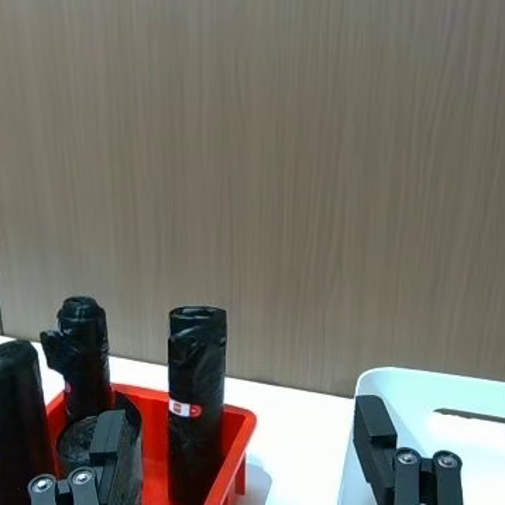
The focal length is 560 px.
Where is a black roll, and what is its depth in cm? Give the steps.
Position in the image: (198, 329)
Opposite edges: (169, 408), (222, 408)
Apparent size = 222 − 169 = 53 px
Actual size ≈ 4.1 cm
Distance from the camera = focal length × actual size ÷ apparent size = 560 × 4.1 ÷ 53 = 43.3 cm
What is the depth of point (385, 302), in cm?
57.4
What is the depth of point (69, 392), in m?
0.462
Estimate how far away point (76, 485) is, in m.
0.136
